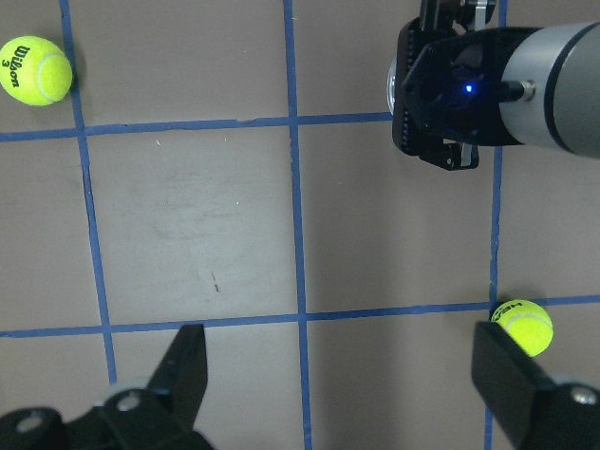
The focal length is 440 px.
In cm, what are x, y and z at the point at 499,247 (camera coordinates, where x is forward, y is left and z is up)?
(54.2, -24.6, -2.7)

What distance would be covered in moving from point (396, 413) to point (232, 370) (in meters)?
0.22

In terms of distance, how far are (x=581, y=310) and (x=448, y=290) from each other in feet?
0.58

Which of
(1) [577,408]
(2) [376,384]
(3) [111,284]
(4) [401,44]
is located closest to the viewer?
(1) [577,408]

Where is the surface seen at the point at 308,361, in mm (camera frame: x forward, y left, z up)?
(561, -10, -172)

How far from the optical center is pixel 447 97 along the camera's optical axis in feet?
0.91

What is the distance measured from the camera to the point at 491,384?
0.423 ft

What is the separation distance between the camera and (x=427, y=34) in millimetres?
337

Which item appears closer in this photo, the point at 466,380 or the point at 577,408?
the point at 577,408

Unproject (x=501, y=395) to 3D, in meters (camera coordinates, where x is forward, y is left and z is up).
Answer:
(0.121, -0.055, -0.047)

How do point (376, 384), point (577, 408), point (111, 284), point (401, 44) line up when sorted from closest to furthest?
point (577, 408) → point (401, 44) → point (111, 284) → point (376, 384)

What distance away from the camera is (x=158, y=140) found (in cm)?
50.6

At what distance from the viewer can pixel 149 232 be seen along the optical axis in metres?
0.53

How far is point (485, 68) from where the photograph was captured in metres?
0.26

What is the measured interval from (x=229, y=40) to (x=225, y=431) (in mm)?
479

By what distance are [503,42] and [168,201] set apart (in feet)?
1.27

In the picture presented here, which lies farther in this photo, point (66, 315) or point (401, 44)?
point (66, 315)

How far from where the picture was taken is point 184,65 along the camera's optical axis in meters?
0.49

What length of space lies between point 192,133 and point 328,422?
40.2 centimetres

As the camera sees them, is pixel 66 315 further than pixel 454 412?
No

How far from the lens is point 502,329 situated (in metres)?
0.14

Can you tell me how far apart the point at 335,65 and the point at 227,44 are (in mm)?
122

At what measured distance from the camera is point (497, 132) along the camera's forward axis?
0.28 metres
